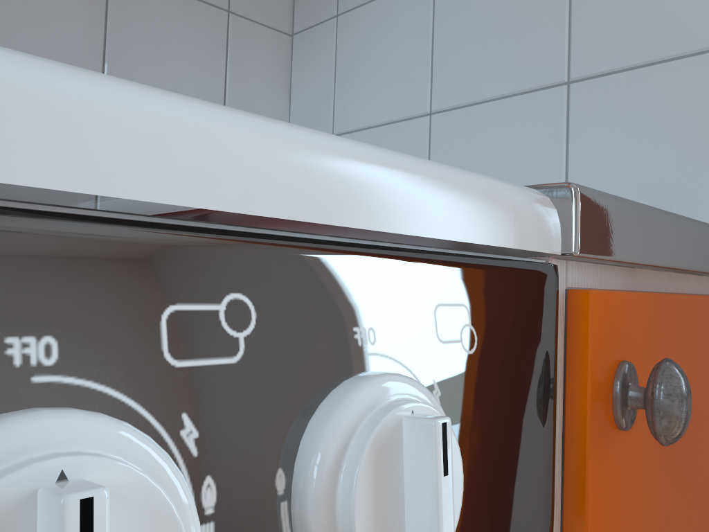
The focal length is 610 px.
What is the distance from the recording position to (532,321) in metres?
0.24

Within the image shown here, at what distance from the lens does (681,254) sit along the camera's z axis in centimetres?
36

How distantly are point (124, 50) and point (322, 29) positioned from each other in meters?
0.31

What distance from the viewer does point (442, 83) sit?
0.78 metres

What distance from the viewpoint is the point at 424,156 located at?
80 centimetres

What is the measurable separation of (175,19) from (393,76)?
0.32 metres

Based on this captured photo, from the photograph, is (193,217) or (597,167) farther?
(597,167)

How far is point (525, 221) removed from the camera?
24cm

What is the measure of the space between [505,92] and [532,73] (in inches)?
1.5

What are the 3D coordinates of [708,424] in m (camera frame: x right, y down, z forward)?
(0.24, 0.11, 0.39)

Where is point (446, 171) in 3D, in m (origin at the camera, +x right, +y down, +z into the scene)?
(0.04, -0.03, 0.21)

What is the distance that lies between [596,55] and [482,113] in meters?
0.14

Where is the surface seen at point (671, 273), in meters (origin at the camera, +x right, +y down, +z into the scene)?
(0.21, 0.01, 0.38)

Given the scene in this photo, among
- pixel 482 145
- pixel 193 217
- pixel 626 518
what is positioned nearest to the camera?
pixel 626 518

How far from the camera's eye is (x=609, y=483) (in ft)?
0.96

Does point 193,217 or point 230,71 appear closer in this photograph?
point 193,217

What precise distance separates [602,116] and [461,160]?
0.17 meters

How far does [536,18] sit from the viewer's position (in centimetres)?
69

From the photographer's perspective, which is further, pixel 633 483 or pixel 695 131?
pixel 695 131

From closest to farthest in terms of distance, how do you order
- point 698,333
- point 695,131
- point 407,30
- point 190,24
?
point 698,333, point 695,131, point 407,30, point 190,24

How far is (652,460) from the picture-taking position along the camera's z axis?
329mm

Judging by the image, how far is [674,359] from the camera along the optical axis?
1.15 feet

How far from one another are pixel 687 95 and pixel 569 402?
1.39 feet
